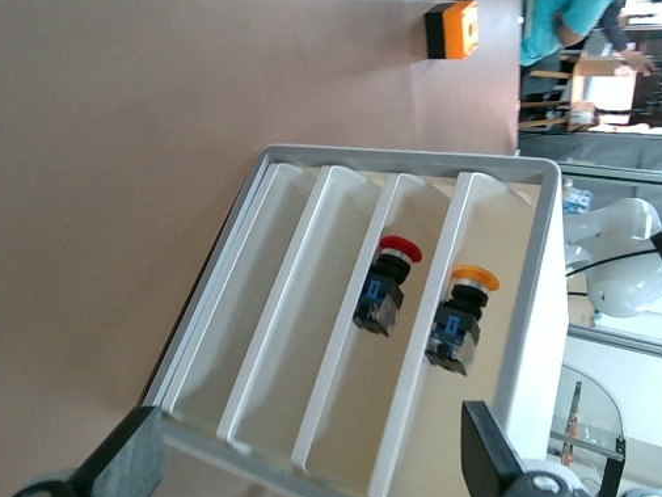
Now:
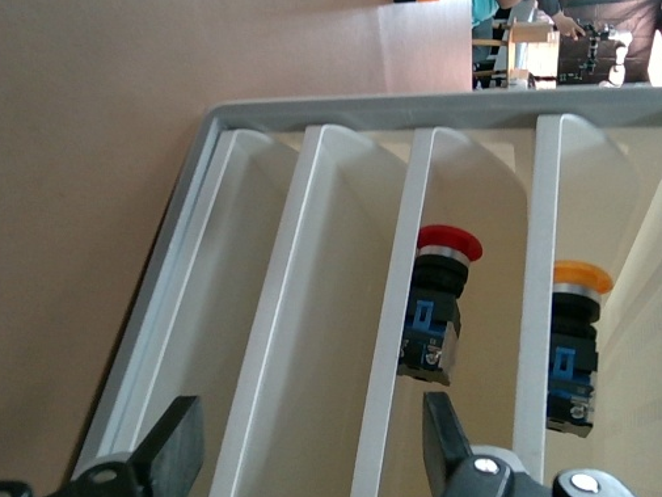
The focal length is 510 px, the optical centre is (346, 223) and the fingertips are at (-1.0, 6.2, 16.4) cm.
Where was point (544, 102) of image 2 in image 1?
[467, 163]
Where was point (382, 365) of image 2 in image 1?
[343, 315]
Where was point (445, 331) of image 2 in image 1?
[384, 299]
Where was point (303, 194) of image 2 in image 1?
[313, 210]
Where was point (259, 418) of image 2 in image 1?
[270, 349]
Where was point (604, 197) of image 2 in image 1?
[512, 229]
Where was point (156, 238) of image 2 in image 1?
[221, 231]
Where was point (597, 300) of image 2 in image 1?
[486, 293]
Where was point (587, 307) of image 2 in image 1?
[479, 296]
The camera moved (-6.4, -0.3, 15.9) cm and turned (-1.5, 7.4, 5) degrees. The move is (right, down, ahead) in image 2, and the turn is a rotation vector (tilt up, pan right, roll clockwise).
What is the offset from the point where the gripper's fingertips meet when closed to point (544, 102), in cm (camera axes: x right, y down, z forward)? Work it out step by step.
Match in image 1: (467, 163)
Lens distortion: small
Corrected for the turn = (467, 163) rotated by (1.5, -7.4, -5) degrees = (393, 144)
Parallax in x = 393 − 544 = -151 px
Pixels from centre = 393 − 346 = 47 px
Depth = (focal length × move right − pixels from centre × move ahead) / parallax = (510 × (-6.4) − 47 × 15.9) / (-151) = (-3264 − 747.3) / (-151) = -4011.3 / (-151) = 26.6 cm
Right of the camera = (x − centre x) × depth / focal length = (544 − 346) × 26.6 / 510 = 10.3 cm
Down from the camera = (y − centre y) × depth / focal length = (102 − 223) × 26.6 / 510 = -6.3 cm
Offset = (right, down, depth) − fingertips = (10.3, -6.3, 26.6) − (-1.0, 6.2, 16.4) = (11.3, -12.5, 10.2) cm
Between the fingers? no
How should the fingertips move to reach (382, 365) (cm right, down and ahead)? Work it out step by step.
Match in image 1: (343, 315)
Lens distortion: small
Corrected for the turn = (343, 315) rotated by (1.5, -7.4, -5) degrees = (284, 305)
Parallax in x = 284 − 382 = -98 px
Pixels from centre = 284 − 346 = -62 px
Depth = (focal length × move right − pixels from centre × move ahead) / parallax = (510 × (-6.4) − (-62) × 15.9) / (-98) = (-3264 − (-985.8)) / (-98) = -2278.2 / (-98) = 23.2 cm
Right of the camera = (x − centre x) × depth / focal length = (382 − 346) × 23.2 / 510 = 1.6 cm
Down from the camera = (y − centre y) × depth / focal length = (365 − 223) × 23.2 / 510 = 6.5 cm
Offset = (right, down, depth) − fingertips = (1.6, 6.5, 23.2) − (-1.0, 6.2, 16.4) = (2.6, 0.3, 6.8) cm
Between the fingers? no
